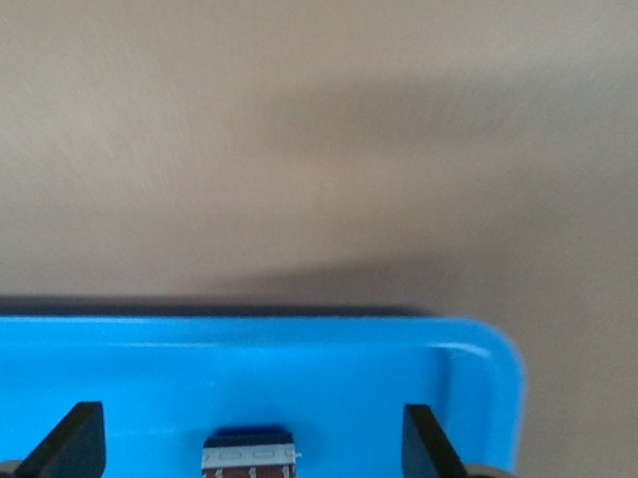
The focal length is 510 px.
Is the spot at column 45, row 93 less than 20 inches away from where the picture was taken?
yes

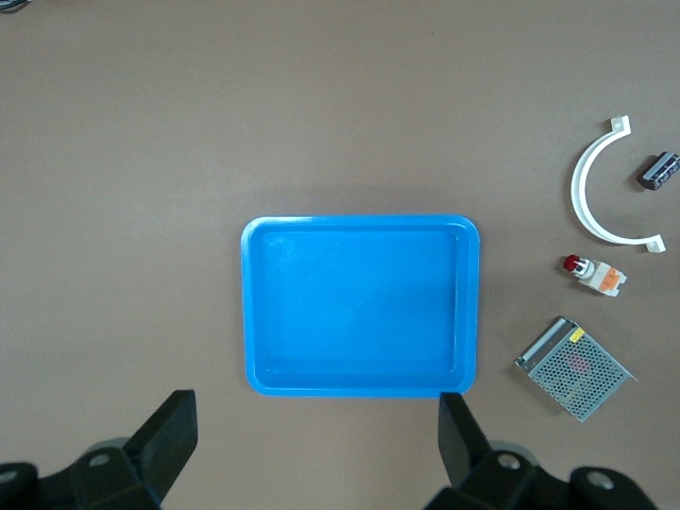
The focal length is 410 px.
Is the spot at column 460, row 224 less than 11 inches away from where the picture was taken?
no

